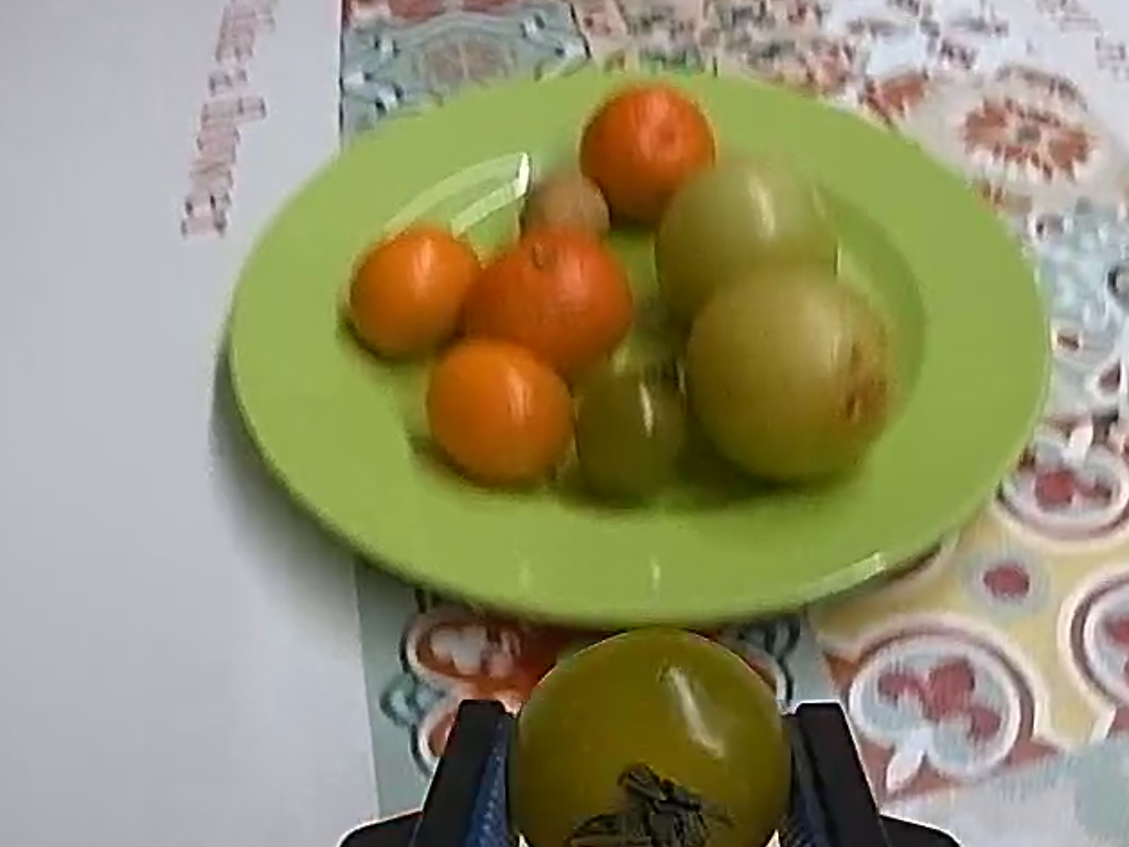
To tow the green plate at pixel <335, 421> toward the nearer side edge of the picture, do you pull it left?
Yes.

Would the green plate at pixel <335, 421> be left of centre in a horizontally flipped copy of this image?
No.

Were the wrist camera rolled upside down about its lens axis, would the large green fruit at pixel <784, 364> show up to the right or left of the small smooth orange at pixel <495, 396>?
Left.

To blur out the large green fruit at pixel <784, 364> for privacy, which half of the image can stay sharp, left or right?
Left.

